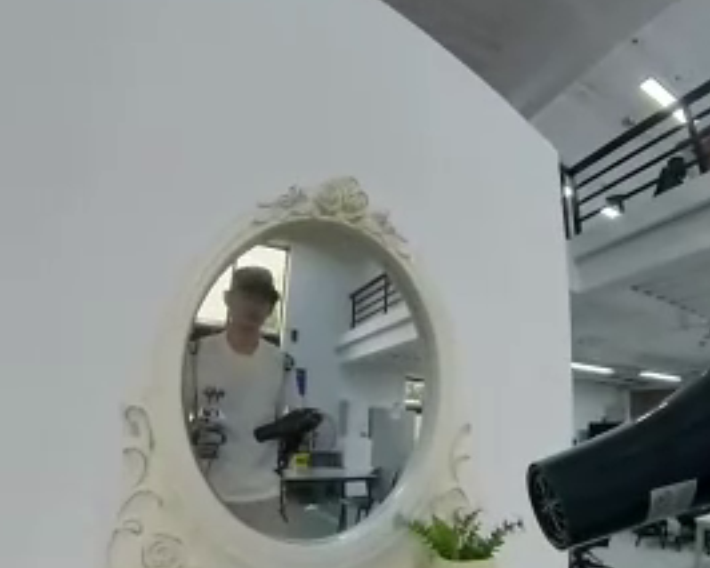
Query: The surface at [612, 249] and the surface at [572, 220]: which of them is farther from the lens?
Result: the surface at [572, 220]
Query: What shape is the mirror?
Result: The mirror is oval.
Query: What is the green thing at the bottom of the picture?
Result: It is a small leafy plant.
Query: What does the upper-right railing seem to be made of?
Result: It seems to be made of black metal.
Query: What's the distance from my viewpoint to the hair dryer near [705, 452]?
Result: around 135 millimeters
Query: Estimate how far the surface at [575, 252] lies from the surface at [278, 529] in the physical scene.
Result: around 3417 millimeters
